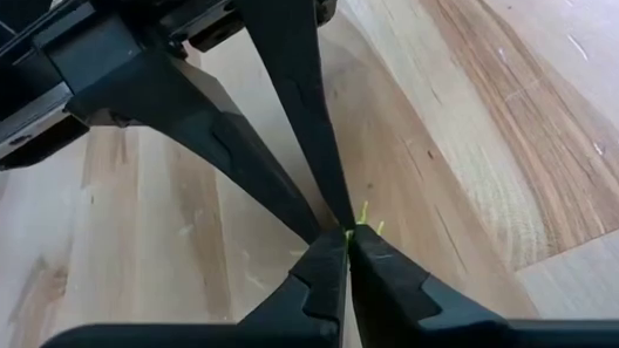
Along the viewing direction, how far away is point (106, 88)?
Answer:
9.5 cm
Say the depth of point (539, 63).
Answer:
12.1 cm
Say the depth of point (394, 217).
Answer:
11.9 cm
